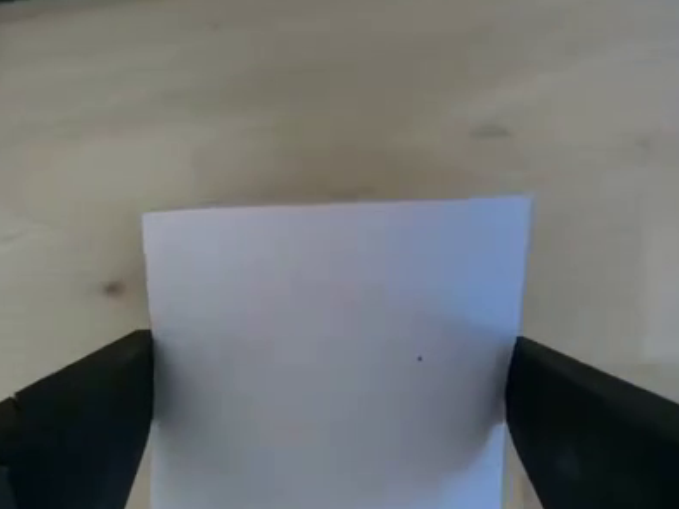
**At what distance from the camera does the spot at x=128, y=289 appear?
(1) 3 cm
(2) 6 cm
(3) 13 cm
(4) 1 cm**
3

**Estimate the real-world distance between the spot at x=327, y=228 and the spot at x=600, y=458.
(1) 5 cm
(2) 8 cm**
1

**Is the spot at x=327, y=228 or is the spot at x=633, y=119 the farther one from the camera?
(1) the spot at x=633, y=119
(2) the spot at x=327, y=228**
1

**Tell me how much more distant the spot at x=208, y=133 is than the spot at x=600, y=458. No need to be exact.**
4 cm.

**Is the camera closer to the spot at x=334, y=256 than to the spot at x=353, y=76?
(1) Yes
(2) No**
1

